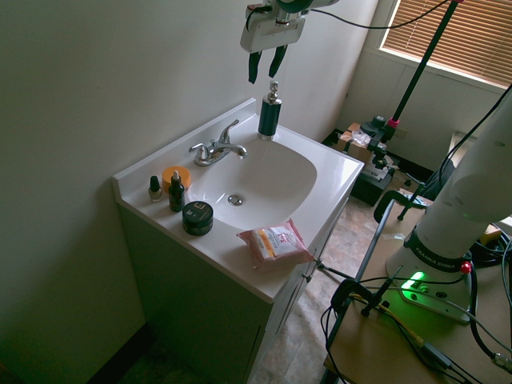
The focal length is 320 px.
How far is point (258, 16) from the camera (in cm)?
72.7
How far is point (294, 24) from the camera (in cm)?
82.1
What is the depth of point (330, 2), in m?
0.677
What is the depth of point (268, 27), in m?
0.758
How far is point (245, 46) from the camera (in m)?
0.759
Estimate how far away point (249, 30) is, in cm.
73.5
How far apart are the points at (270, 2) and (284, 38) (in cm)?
11.3
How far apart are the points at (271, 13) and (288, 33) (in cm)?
9.7
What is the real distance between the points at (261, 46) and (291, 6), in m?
0.173
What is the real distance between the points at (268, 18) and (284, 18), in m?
0.038
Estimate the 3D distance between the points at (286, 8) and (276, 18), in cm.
12.6
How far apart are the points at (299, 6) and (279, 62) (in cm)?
28.0
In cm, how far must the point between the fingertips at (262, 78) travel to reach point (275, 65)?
5.2
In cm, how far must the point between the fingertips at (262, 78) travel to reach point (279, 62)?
6.5
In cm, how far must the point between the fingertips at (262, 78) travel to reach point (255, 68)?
6.9
